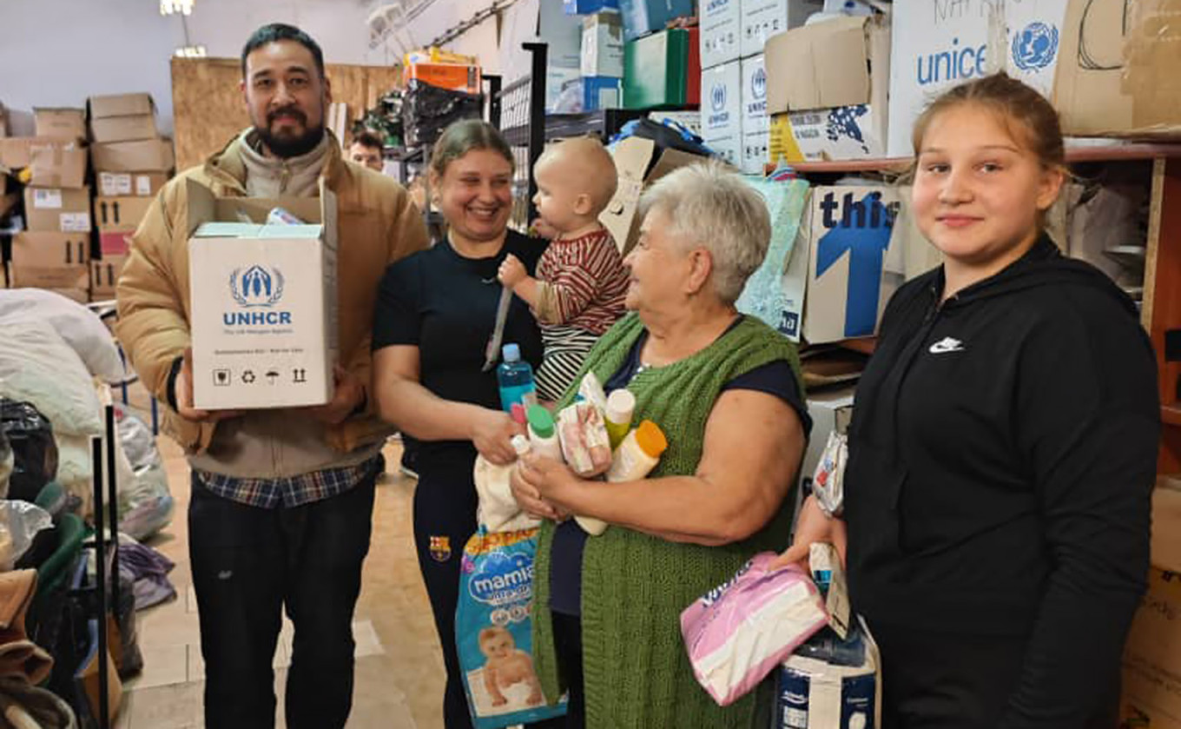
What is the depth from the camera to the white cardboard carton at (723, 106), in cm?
326.6
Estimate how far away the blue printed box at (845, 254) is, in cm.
235.2
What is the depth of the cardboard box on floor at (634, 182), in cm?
281.6
